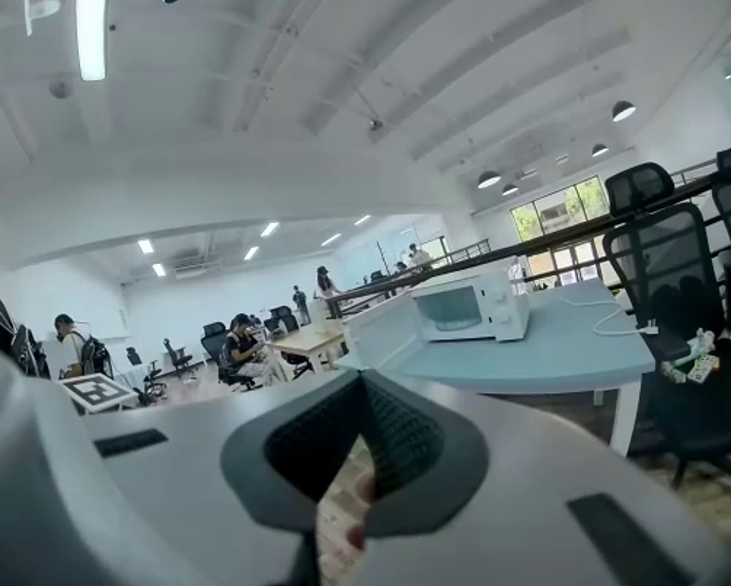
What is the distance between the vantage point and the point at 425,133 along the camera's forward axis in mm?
3979

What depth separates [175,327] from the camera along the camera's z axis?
15.213 feet

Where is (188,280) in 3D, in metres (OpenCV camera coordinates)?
(-4.611, -0.210, 4.867)

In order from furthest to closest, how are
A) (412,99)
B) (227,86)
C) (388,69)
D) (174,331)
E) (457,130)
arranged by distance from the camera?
(174,331), (457,130), (412,99), (388,69), (227,86)

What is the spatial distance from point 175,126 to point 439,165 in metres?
5.879

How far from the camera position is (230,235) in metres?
4.824

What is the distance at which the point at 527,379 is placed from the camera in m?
0.483

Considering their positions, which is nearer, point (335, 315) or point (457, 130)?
point (335, 315)

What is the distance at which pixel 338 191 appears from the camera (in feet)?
10.560

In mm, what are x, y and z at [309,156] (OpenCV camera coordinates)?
(-877, -2091, 2969)

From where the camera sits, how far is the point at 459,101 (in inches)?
121.32

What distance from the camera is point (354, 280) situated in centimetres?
535.7

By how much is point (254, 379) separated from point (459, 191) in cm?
689.5

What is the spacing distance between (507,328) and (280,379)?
98.44 inches

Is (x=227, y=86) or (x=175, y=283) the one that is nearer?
(x=227, y=86)

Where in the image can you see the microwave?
[472,306]

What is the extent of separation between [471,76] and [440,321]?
4.208 metres

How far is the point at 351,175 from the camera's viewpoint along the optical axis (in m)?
3.482
